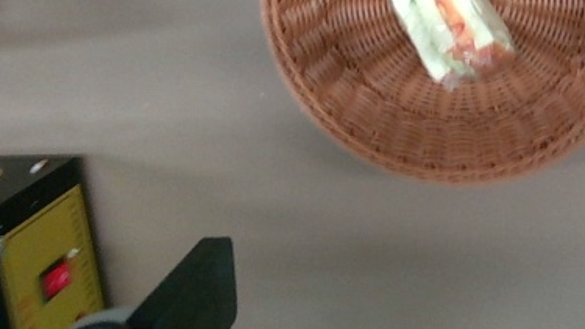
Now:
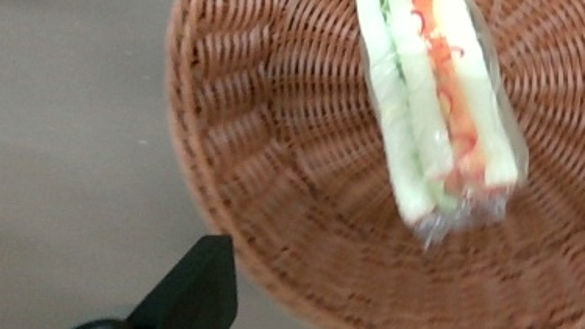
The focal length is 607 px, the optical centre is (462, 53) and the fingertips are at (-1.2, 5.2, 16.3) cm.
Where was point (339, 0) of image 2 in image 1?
out of view
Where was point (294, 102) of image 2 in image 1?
[352, 40]
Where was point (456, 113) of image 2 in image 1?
[449, 13]
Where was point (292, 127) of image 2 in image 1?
[355, 57]
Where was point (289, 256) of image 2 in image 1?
[378, 137]
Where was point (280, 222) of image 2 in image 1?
[366, 118]
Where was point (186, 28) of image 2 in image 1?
[272, 10]
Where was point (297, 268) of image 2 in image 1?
[386, 143]
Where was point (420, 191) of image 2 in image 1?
[438, 61]
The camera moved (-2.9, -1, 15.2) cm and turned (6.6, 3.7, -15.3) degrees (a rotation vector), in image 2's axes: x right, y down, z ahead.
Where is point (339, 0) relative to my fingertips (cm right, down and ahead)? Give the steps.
Match in image 1: out of view, so can't triangulate
Depth ≈ 33.4 cm
Right of the camera = (x − centre x) × depth / focal length = (339 − 462) × 33.4 / 607 = -6.8 cm
Down from the camera = (y − centre y) × depth / focal length = (0 − 53) × 33.4 / 607 = -2.9 cm
From the fingertips = (right, down, depth) − fingertips = (-6.8, -2.9, 33.4) − (-1.2, 5.2, 16.3) = (-5.6, -8.1, 17.1) cm
If I closed now, would that point be between the fingertips? no
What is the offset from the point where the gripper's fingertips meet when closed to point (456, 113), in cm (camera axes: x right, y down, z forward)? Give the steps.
Match in image 1: (449, 13)
Lens distortion: small
Corrected for the turn = (449, 13) rotated by (-6.6, -3.7, 15.3) degrees = (412, 75)
Parallax in x = 412 − 456 = -44 px
Pixels from centre = 412 − 462 = -50 px
Depth = (focal length × move right − pixels from centre × move ahead) / parallax = (607 × (-2.9) − (-50) × 15.2) / (-44) = (-1760.3 − (-760)) / (-44) = -1000.3 / (-44) = 22.7 cm
Right of the camera = (x − centre x) × depth / focal length = (456 − 462) × 22.7 / 607 = -0.2 cm
Down from the camera = (y − centre y) × depth / focal length = (113 − 53) × 22.7 / 607 = 2.2 cm
From the fingertips = (right, down, depth) − fingertips = (-0.2, 2.2, 22.7) − (-1.2, 5.2, 16.3) = (1.0, -3.0, 6.4) cm
If I closed now, would that point be between the fingertips? no
